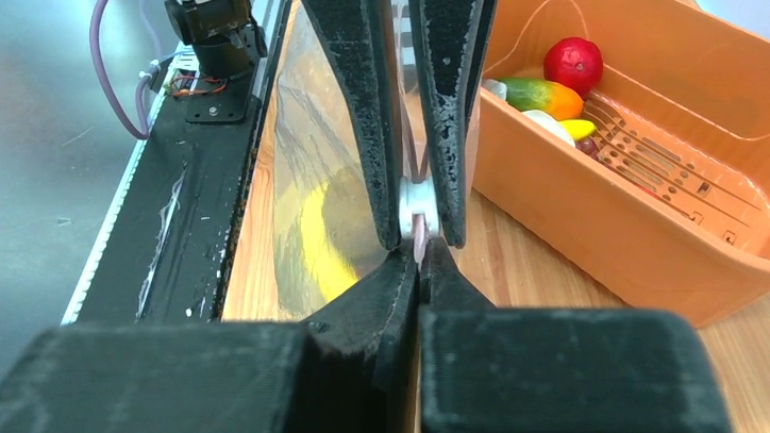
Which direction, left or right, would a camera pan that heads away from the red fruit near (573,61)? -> left
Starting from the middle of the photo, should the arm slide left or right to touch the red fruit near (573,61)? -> right
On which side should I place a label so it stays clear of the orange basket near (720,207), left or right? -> left
